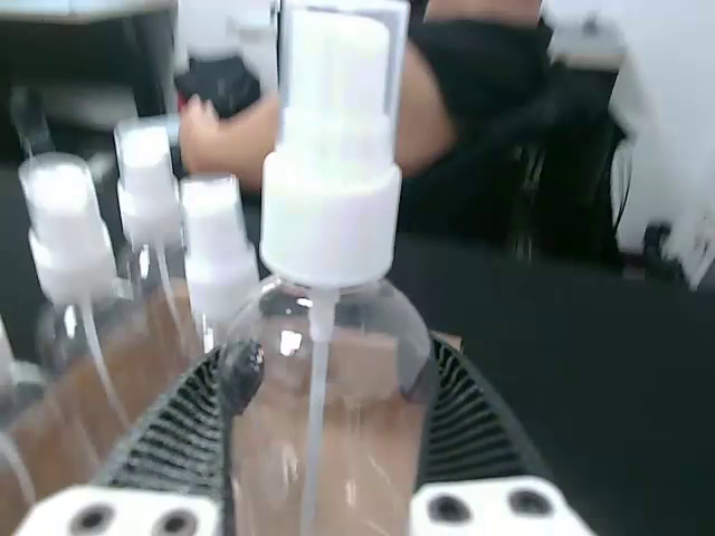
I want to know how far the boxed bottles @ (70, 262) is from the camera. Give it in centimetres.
15.9
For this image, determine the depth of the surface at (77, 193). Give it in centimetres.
15.1
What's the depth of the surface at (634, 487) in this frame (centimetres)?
22.8
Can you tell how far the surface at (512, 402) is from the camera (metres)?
0.267
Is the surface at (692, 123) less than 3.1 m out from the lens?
Yes
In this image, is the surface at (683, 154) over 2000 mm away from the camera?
No
